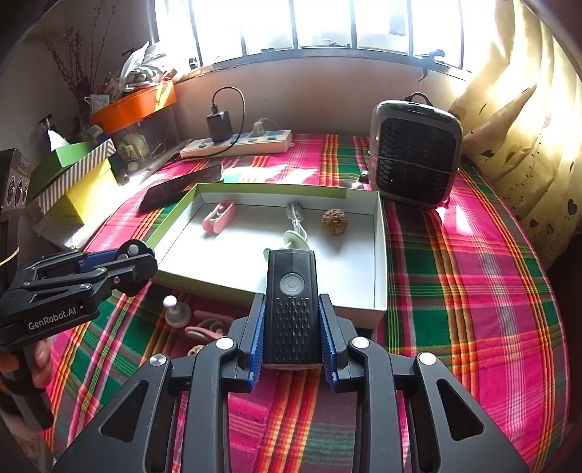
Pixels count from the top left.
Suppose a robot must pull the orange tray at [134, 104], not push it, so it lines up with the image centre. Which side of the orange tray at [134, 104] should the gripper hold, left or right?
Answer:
Right
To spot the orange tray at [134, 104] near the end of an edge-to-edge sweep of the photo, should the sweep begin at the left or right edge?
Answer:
Right
